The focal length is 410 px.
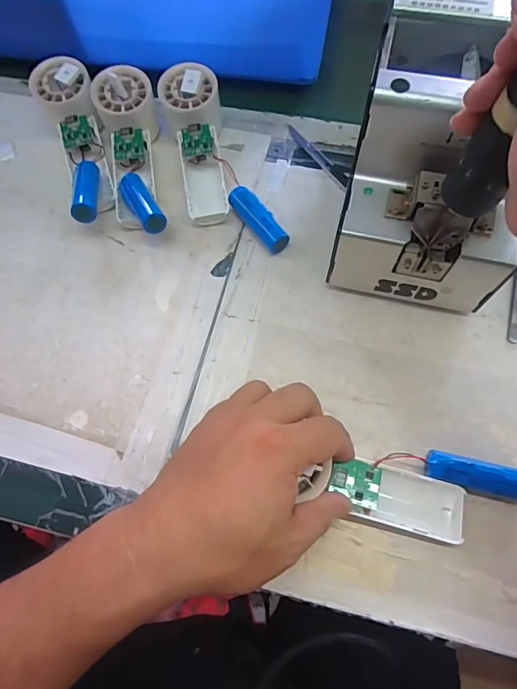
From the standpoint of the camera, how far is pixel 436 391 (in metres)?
0.330

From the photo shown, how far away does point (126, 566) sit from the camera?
0.203 metres

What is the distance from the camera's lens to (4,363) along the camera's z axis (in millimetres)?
352

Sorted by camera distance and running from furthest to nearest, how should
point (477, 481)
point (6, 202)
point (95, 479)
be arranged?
point (6, 202) → point (95, 479) → point (477, 481)

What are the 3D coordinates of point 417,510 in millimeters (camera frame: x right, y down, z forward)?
(112, 117, 292)

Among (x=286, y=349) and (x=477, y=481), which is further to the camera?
(x=286, y=349)

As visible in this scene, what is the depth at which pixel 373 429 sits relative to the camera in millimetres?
321

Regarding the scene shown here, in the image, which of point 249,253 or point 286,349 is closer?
point 286,349

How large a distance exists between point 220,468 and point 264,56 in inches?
16.90

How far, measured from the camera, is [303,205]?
40.6cm

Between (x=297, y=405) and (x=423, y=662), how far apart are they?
31.8cm

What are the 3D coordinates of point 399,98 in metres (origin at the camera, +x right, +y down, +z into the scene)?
(0.087, -0.151, 0.253)

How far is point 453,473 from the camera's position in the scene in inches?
11.29

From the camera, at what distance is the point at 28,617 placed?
19.7cm

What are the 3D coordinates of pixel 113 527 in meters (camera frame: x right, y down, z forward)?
(-0.078, 0.098, 0.222)

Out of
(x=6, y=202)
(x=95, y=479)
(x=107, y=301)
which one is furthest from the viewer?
(x=6, y=202)

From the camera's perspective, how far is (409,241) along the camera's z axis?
0.291 m

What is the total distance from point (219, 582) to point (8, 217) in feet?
1.291

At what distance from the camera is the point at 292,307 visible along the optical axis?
0.363m

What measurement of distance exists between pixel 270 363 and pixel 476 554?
0.658 feet

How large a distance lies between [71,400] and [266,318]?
0.175 metres

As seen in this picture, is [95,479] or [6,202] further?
[6,202]
